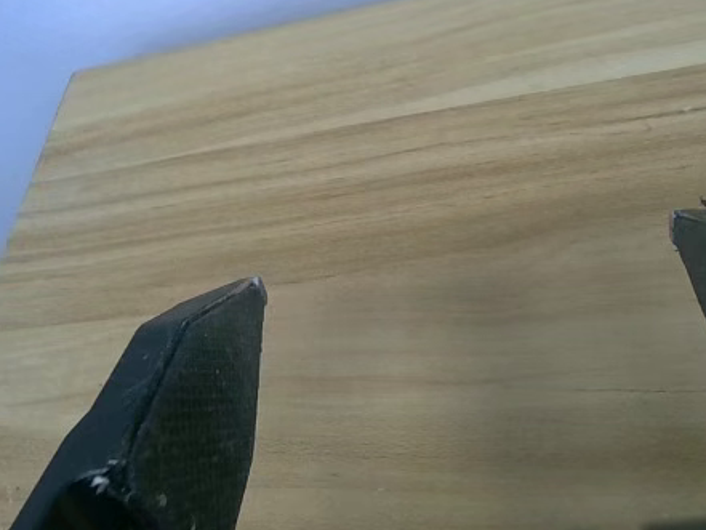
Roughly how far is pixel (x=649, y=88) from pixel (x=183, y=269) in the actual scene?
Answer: 17 cm
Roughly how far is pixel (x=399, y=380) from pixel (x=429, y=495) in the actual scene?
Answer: 3 cm
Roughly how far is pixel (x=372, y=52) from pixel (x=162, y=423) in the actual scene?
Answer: 22 cm
